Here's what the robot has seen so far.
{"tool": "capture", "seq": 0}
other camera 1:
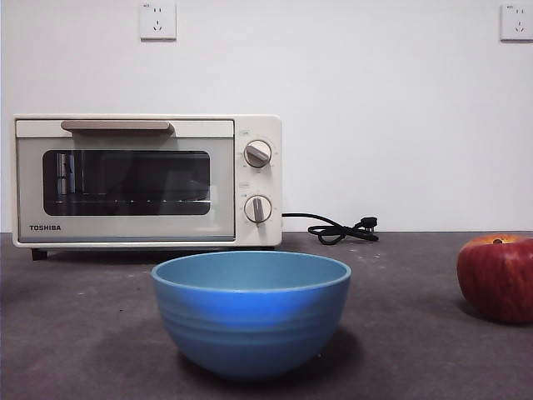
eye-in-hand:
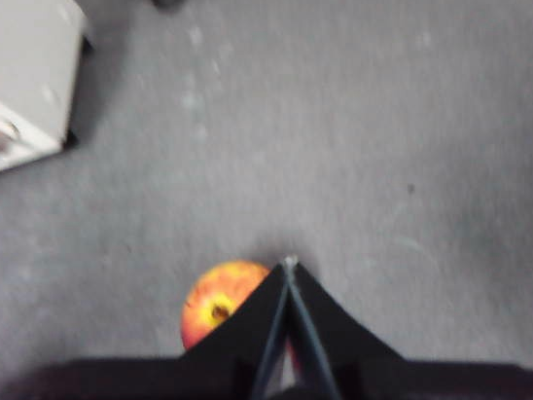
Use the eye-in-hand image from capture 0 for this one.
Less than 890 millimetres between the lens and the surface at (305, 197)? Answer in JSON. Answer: {"answer": true}
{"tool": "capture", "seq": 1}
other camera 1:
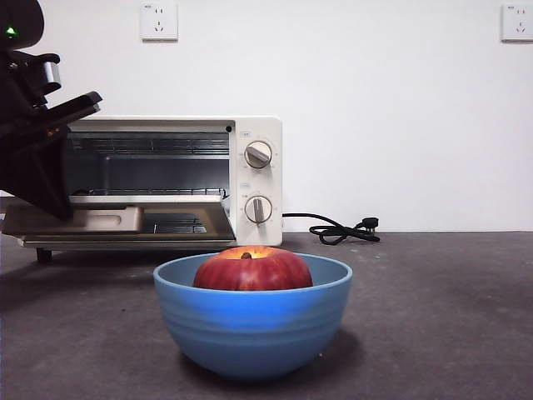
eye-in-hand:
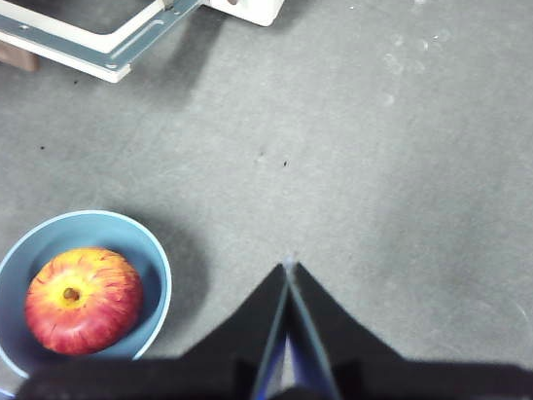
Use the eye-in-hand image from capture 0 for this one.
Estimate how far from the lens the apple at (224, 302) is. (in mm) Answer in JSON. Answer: {"answer_mm": 278}
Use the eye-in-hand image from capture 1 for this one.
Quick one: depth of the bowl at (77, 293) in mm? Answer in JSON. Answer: {"answer_mm": 305}
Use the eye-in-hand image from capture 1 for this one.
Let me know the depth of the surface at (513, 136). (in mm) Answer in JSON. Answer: {"answer_mm": 429}
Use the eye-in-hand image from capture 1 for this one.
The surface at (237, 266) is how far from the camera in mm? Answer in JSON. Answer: {"answer_mm": 379}
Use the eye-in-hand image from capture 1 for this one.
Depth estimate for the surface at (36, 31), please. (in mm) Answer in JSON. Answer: {"answer_mm": 342}
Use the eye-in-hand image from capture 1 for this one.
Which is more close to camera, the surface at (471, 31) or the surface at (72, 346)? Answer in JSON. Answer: {"answer": "surface at (72, 346)"}
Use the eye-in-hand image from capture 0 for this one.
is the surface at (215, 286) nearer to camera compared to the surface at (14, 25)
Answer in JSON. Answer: {"answer": true}
